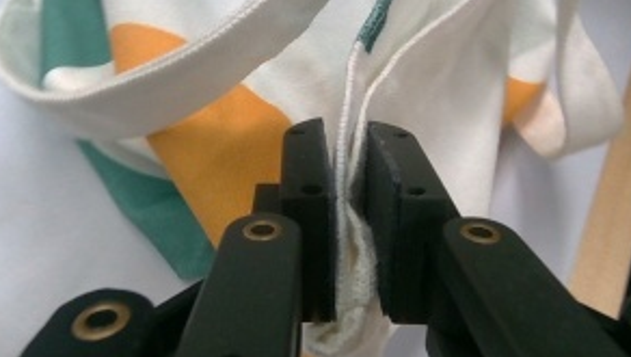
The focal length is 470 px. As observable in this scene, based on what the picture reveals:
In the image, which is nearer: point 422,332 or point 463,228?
point 463,228

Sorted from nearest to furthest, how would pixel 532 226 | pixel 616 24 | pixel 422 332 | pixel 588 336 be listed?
pixel 588 336 → pixel 422 332 → pixel 532 226 → pixel 616 24

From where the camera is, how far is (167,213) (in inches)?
7.32

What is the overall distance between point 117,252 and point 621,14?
12.80 inches

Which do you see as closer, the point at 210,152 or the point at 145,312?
the point at 145,312

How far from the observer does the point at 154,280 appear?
0.18 meters

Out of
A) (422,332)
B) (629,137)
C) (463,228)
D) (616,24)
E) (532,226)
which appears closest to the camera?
(463,228)

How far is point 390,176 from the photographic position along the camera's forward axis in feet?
0.30

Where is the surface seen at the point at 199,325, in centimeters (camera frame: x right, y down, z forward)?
(-1.4, 1.8, 5.8)

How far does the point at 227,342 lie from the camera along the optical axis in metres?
0.06

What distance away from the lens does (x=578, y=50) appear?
0.641ft

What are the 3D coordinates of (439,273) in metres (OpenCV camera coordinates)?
(0.021, 0.016, 0.081)

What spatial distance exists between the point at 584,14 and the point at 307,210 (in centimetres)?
29.2

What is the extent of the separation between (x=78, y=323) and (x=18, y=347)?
0.432 ft

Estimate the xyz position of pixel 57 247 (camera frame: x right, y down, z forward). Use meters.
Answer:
(-0.100, 0.027, 0.180)

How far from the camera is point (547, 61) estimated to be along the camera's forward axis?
0.681 ft

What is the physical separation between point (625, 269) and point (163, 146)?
21.7 cm

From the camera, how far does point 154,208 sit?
0.613ft

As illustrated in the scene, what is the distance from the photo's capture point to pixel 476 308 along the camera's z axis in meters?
0.06

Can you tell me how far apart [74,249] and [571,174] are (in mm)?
227

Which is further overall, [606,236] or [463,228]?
[606,236]

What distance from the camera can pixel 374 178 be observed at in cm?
10.1
